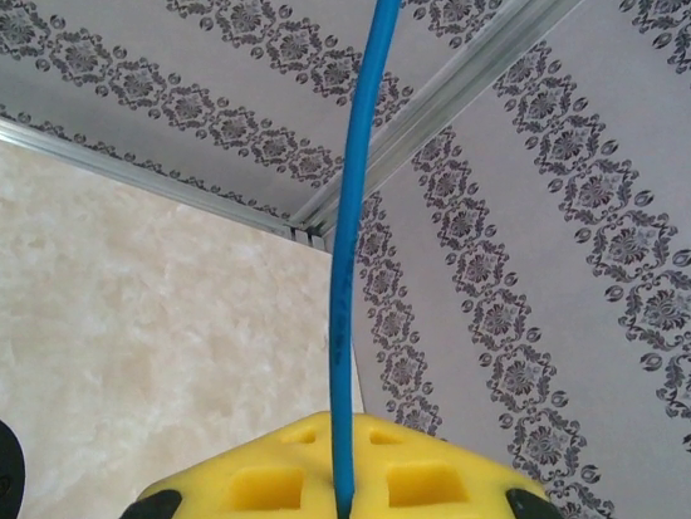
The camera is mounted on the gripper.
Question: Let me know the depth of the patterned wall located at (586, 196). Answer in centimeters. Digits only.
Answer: 44.7

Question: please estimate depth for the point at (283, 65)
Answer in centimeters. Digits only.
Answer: 54.8

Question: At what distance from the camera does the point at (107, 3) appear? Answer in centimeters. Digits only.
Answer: 46.3

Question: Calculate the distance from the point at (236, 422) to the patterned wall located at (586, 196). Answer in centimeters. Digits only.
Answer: 38.7

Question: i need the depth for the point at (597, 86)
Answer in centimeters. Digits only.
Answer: 46.5

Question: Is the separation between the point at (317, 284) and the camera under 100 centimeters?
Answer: Yes.

